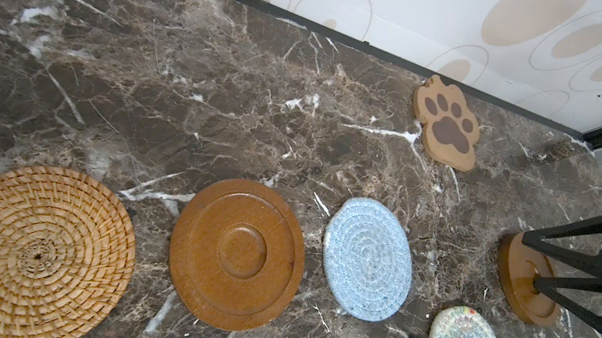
Query: In the real world, how wide is the brown disc at pixel (x=235, y=239)? A rough figure will do.
Result: Approx. 107 mm
Query: Hey, which is nearer the camera, the woven rattan disc at pixel (x=28, y=261) or the blue-grey knitted round at pixel (x=366, y=244)?
Result: The woven rattan disc
Query: What distance is there between the woven rattan disc at pixel (x=28, y=261) and the brown disc at pixel (x=235, y=239)? A rough figure will do.
Result: Approx. 132 mm
